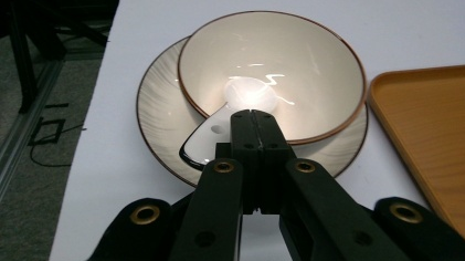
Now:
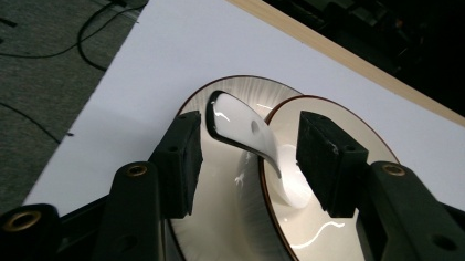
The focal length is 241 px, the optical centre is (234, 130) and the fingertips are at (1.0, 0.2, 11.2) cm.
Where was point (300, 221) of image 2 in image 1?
[286, 118]
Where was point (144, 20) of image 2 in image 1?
[113, 37]
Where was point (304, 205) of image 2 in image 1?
[273, 107]
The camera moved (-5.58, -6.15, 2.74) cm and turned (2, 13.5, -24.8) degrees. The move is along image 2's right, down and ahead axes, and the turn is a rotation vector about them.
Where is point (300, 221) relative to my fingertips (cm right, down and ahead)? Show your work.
Match in image 1: (286, 118)
Lens distortion: small
Without the rotation = (286, 118) rotated by (-2, -13.5, 24.8) degrees = (229, 137)
Shift in y = 137 - 221 = -84 px
Pixels from centre = 137 - 130 = 7 px
Depth = (focal length * move down - pixels from centre * move ahead) / shift = (241 * (-6.15) - 7 * 2.74) / (-84) = (-1482.15 - 19.18) / (-84) = -1501.33 / (-84) = 17.9 cm
Right of the camera = (x - centre x) * depth / focal length = (300 - 234) * 17.9 / 241 = 4.9 cm
Down from the camera = (y - centre y) * depth / focal length = (221 - 130) * 17.9 / 241 = 6.8 cm
From the fingertips = (right, down, depth) - fingertips = (4.9, 6.8, 17.9) - (1.0, 0.2, 11.2) = (3.9, 6.6, 6.7) cm
Is that point where the fingertips would close? no
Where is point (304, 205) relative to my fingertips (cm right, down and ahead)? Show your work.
Match in image 1: (273, 107)
Lens distortion: small
Without the rotation = (273, 107) rotated by (-2, -13.5, 24.8) degrees = (222, 122)
Shift in y = 122 - 205 = -83 px
Pixels from centre = 122 - 130 = -8 px
Depth = (focal length * move down - pixels from centre * move ahead) / shift = (241 * (-6.15) - (-8) * 2.74) / (-83) = (-1482.15 - (-21.92)) / (-83) = -1460.23 / (-83) = 17.6 cm
Right of the camera = (x - centre x) * depth / focal length = (304 - 234) * 17.6 / 241 = 5.1 cm
Down from the camera = (y - centre y) * depth / focal length = (205 - 130) * 17.6 / 241 = 5.5 cm
From the fingertips = (right, down, depth) - fingertips = (5.1, 5.5, 17.6) - (1.0, 0.2, 11.2) = (4.1, 5.3, 6.4) cm
Is that point where the fingertips would close? no
